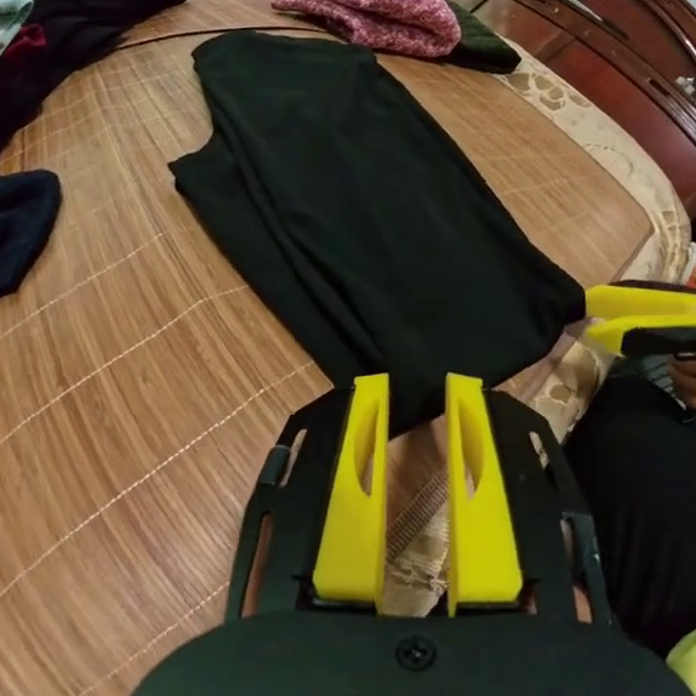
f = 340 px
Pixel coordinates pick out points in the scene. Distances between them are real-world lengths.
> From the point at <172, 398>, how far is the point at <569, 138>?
46.8 inches
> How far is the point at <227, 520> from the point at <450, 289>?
10.6 inches
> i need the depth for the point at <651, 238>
25.6 inches
